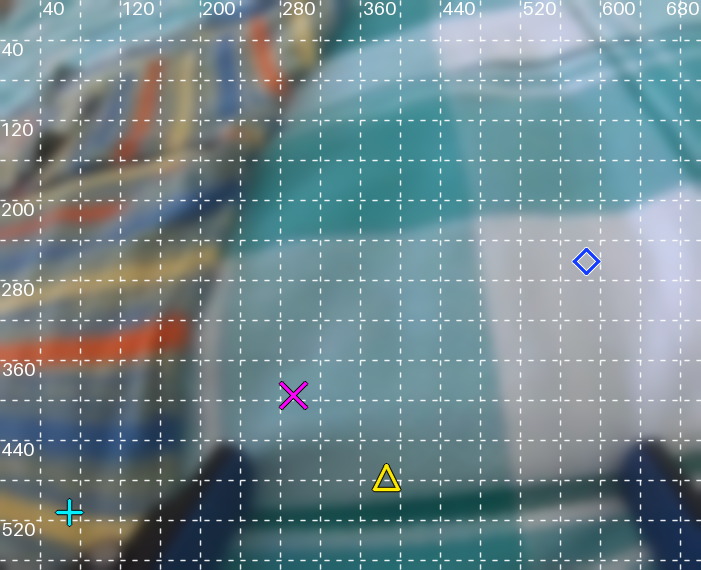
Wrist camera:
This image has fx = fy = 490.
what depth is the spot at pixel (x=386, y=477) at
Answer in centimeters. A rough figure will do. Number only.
9
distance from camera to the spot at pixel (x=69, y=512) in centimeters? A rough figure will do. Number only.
10
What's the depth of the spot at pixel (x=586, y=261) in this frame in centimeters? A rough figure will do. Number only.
11
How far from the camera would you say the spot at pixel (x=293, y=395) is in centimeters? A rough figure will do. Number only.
11
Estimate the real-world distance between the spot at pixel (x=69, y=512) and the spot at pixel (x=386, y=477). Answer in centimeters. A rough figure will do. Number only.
9
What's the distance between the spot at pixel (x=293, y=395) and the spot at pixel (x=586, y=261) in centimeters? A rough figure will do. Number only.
8
